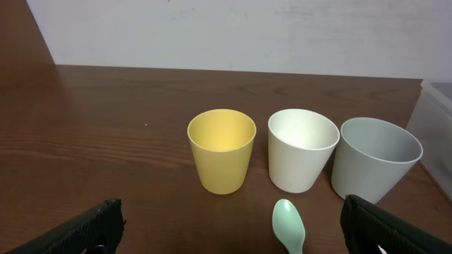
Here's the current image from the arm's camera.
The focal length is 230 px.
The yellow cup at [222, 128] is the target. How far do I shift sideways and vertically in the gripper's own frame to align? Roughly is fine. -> 1 centimeter left; 6 centimeters down
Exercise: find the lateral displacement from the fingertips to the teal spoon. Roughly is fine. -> 6 centimeters right
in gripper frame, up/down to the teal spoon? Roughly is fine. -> 13 centimeters down
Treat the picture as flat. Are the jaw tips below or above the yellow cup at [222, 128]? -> below
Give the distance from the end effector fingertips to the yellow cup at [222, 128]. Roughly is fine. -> 20 centimeters
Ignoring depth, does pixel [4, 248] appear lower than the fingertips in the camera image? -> yes
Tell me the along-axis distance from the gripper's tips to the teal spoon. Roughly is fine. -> 9 centimeters
